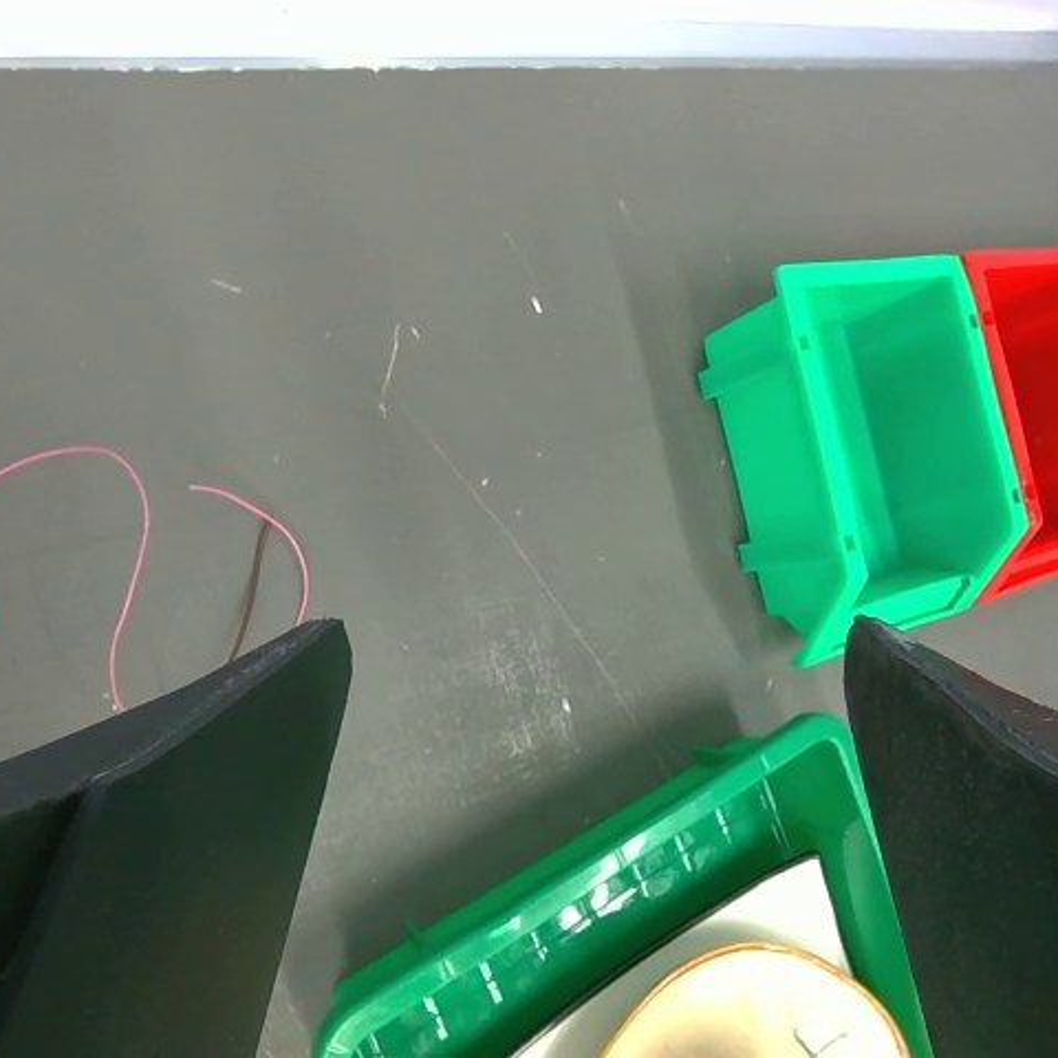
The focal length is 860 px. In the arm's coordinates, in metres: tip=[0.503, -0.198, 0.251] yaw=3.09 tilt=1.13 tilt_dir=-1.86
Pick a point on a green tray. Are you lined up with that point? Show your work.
Green tray: at (849, 386)
Going straight down, the gripper lands at: (351, 679)
Offset right in the image: about 0.265 m
Offset up in the image: about 0.165 m
Image right, in the arm's axes = (cos(yaw), sin(yaw)) = (cos(3.09), sin(3.09)) = (-0.999, 0.052)
Image up, in the arm's axes = (-sin(yaw), cos(yaw)) = (-0.052, -0.999)
Move = offset right * image right + offset up * image up = 0.265 * (-0.999, 0.052) + 0.165 * (-0.052, -0.999) = (-0.273, -0.151) m
Target = tip + move = (0.503, -0.198) + (-0.273, -0.151) = (0.230, -0.349) m
Length of the move = sqrt((-0.273)^2 + (-0.151)^2) = 0.312 m
Lined up (within 0.02 m)? 0.312 >= 0.02, so no
